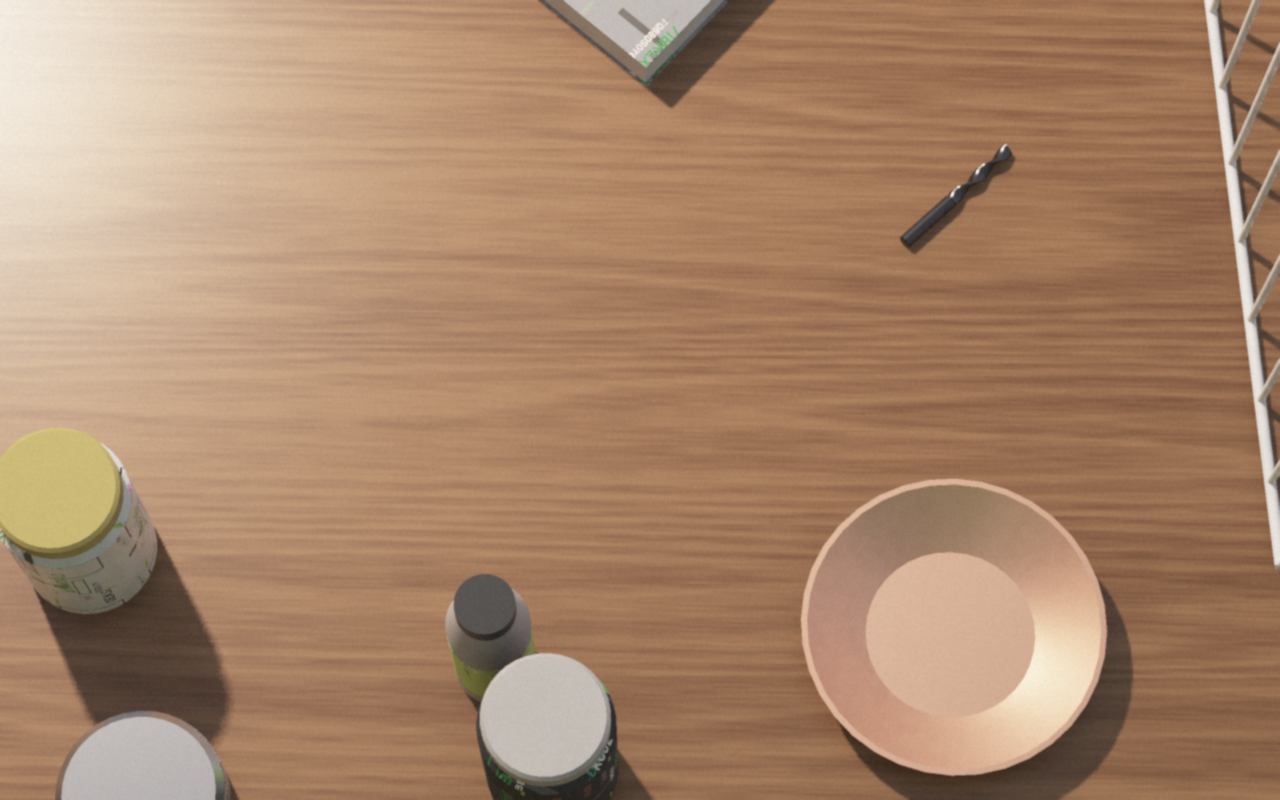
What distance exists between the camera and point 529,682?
1567 millimetres

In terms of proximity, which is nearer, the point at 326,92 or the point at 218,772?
the point at 218,772

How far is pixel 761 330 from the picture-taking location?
1757 mm

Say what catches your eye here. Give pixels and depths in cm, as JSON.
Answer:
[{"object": "bottle", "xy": [486, 631], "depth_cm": 157.8}, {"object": "plate", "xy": [953, 627], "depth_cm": 170.1}]

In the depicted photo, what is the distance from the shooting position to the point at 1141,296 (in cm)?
176.2

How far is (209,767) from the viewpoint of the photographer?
164.8cm

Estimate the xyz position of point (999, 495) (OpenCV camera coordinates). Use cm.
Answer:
(18.6, 4.9, 170.4)

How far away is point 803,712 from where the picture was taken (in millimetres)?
1692

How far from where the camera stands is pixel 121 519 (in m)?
1.623

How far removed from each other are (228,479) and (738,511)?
0.882ft

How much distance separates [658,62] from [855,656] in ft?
1.140

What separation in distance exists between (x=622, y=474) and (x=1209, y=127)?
376mm

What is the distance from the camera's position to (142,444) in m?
1.738

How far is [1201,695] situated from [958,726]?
0.419 feet

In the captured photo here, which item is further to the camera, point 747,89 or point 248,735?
point 747,89

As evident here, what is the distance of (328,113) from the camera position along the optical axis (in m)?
1.797

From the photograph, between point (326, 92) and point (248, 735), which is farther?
point (326, 92)

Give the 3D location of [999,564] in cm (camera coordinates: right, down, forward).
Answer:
(18.7, 8.6, 171.1)
